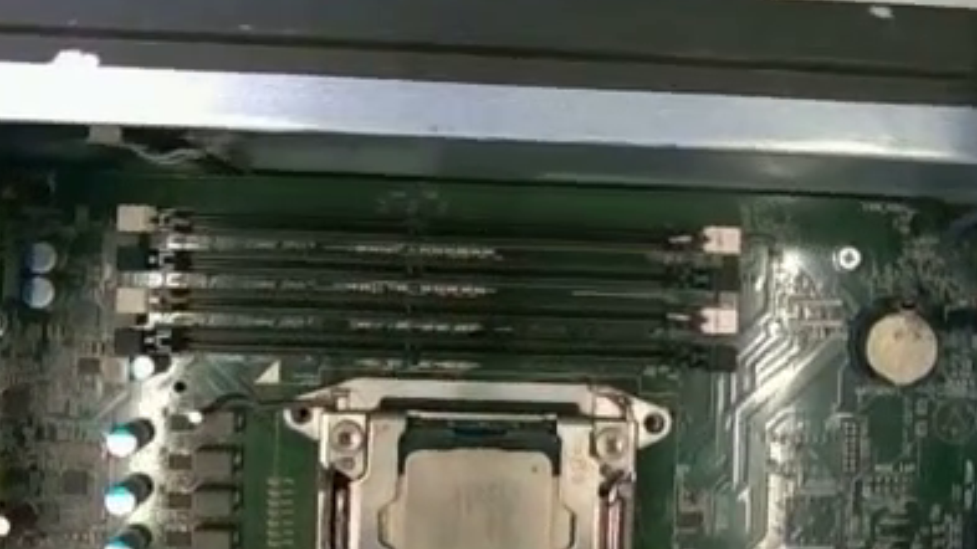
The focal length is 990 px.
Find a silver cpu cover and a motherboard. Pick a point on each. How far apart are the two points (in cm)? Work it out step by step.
Silver cpu cover: at (468, 490), depth ≈ 25.5 cm
Motherboard: at (197, 453), depth ≈ 25.3 cm
Difference in the image plane ≈ 7.0 cm
Depth difference = 25.5 − 25.3 = 0.2 cm
Distance = √(difference in the image plane² + depth difference²) = √(7.0² + 0.2²) = 7.0 cm
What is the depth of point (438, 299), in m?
0.261
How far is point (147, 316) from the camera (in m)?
0.250
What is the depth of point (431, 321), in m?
0.261
